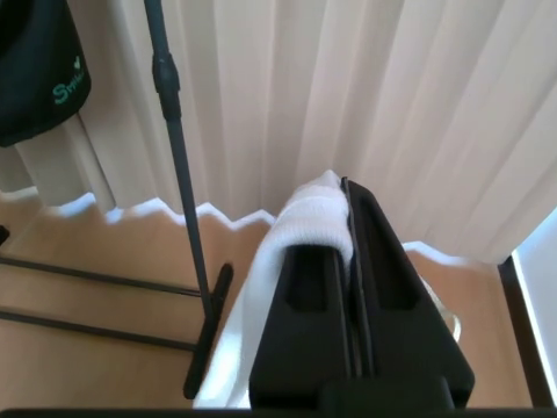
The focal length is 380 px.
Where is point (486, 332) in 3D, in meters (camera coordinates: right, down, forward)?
(0.675, 0.401, 1.169)

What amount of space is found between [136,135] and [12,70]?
21.08 inches

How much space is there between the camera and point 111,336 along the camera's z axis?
1.11m

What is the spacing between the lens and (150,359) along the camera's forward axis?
1086 millimetres

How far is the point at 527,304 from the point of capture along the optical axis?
3.717ft

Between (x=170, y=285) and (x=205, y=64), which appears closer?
(x=205, y=64)

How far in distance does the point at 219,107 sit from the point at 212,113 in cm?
4.9

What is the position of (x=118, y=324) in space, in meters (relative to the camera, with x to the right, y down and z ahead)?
(-0.463, 0.339, 1.149)

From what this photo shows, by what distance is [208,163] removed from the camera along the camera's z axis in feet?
4.09

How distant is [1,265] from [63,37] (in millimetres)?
890

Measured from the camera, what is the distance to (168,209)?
4.725 feet

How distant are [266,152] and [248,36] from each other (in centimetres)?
37.3

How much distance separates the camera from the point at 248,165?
120.5 centimetres

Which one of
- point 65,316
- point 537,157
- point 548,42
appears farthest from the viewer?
point 65,316

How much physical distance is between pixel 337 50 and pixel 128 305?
93.9 cm

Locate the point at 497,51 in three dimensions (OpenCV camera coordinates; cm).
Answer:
(47.5, -34.1, 78.2)

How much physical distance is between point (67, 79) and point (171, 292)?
0.69 metres

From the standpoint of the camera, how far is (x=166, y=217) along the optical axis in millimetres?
1415

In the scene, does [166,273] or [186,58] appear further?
[166,273]

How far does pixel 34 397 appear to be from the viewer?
1017 mm

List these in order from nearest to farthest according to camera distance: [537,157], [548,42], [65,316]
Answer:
[548,42], [537,157], [65,316]

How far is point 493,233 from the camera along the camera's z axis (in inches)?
47.74

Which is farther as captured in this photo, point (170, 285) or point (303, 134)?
point (170, 285)
